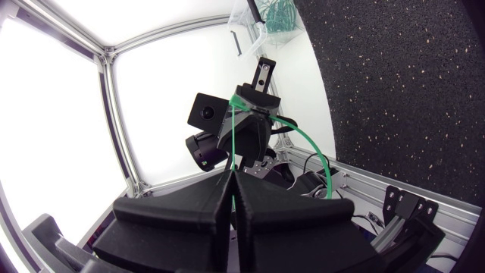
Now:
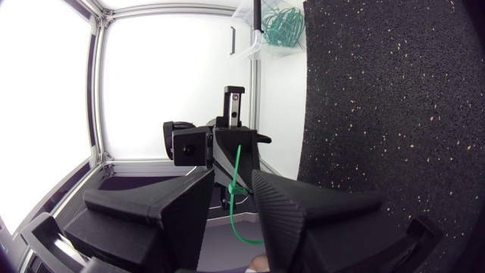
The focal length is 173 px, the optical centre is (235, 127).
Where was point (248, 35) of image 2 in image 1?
[247, 35]
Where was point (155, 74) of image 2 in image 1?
[172, 94]
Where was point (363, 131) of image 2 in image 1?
[379, 77]
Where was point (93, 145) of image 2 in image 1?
[127, 177]
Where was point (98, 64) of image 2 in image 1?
[113, 99]
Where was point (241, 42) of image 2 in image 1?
[243, 42]
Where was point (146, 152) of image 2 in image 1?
[179, 171]
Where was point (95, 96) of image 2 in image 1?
[118, 130]
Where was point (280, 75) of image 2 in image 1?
[289, 61]
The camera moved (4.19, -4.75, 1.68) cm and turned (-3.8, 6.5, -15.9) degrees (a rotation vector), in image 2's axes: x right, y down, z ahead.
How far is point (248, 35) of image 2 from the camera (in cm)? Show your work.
Match in image 1: (247, 35)
Lens distortion: too large to triangulate
Estimated depth ≈ 74.7 cm
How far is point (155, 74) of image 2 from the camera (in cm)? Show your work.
Match in image 1: (172, 94)
Lens distortion: too large to triangulate
Estimated depth ≈ 67.3 cm
